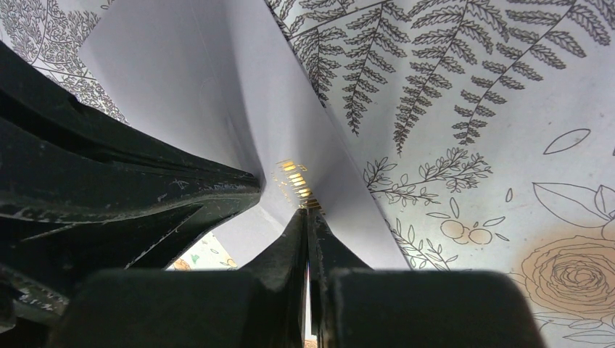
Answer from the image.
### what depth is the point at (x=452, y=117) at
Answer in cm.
10.5 centimeters

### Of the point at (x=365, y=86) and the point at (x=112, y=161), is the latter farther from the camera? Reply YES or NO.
NO

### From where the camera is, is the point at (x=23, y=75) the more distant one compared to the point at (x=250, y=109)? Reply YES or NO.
NO

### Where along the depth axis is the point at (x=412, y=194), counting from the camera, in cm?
12.6 centimeters

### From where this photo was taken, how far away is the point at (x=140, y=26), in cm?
13.7 centimeters

